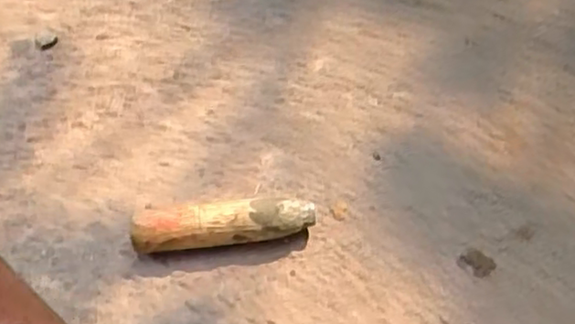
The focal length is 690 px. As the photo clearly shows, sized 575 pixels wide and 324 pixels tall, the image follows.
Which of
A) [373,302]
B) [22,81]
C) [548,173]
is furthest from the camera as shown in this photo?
[22,81]

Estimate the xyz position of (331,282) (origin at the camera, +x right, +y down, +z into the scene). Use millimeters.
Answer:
(34, 92, 527)

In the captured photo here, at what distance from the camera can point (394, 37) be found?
0.69 metres

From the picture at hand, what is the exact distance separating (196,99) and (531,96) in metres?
0.31

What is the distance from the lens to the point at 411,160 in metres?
0.59

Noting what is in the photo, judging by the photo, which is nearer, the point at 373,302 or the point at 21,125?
the point at 373,302

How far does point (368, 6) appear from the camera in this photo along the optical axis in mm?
707

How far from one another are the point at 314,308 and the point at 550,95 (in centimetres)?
31.5

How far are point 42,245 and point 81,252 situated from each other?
0.107 feet

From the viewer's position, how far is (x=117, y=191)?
0.57m

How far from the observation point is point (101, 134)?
1.994ft

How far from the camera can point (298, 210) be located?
1.726 ft

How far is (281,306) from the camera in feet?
1.69

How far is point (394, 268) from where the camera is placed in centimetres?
53.5

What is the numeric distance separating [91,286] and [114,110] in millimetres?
171

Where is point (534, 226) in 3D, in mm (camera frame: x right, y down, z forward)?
(202, 53, 557)

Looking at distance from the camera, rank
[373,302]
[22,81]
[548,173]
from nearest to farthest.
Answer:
1. [373,302]
2. [548,173]
3. [22,81]

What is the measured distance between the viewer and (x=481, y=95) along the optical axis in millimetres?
641

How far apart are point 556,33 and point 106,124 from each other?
450mm

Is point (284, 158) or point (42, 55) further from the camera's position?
point (42, 55)

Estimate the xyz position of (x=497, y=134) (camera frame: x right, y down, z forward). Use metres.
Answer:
(0.189, -0.025, 0.612)

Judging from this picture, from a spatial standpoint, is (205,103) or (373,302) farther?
(205,103)

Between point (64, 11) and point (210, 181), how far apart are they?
26.1 centimetres
